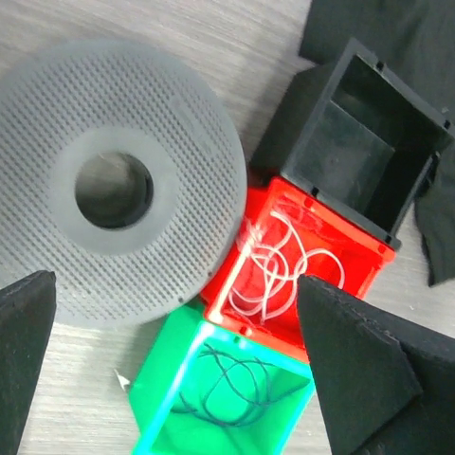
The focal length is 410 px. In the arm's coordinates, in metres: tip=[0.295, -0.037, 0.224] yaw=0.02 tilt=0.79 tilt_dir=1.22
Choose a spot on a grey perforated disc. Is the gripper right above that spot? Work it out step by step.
Grey perforated disc: pixel (100, 97)
Going straight down, the gripper lands at: (105, 225)
Error right in the picture ≈ -0.003 m
Error up in the picture ≈ 0.086 m
Picture right, in the arm's axes = (cos(yaw), sin(yaw)) = (cos(0.02), sin(0.02)) = (1.000, 0.020)
Picture up, in the arm's axes = (-sin(yaw), cos(yaw)) = (-0.020, 1.000)
Move = error right · picture right + error up · picture up = -0.003 · (1.000, 0.020) + 0.086 · (-0.020, 1.000) = (-0.005, 0.086) m
New position = tip + move = (0.295, -0.037) + (-0.005, 0.086) = (0.290, 0.049) m
Distance to move = √((-0.005)² + 0.086²) = 0.086 m
Lined up (within 0.02 m)? 0.086 ≥ 0.02, so no
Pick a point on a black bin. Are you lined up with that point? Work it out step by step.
Black bin: pixel (356, 137)
Going straight down, the gripper lands at: (105, 225)
Error right in the picture ≈ 0.264 m
Error up in the picture ≈ 0.071 m
Picture right, in the arm's axes = (cos(yaw), sin(yaw)) = (cos(0.02), sin(0.02)) = (1.000, 0.020)
Picture up, in the arm's axes = (-sin(yaw), cos(yaw)) = (-0.020, 1.000)
Move = error right · picture right + error up · picture up = 0.264 · (1.000, 0.020) + 0.071 · (-0.020, 1.000) = (0.263, 0.076) m
New position = tip + move = (0.295, -0.037) + (0.263, 0.076) = (0.558, 0.039) m
Distance to move = √(0.263² + 0.076²) = 0.274 m
Lined up (within 0.02 m)? 0.274 ≥ 0.02, so no
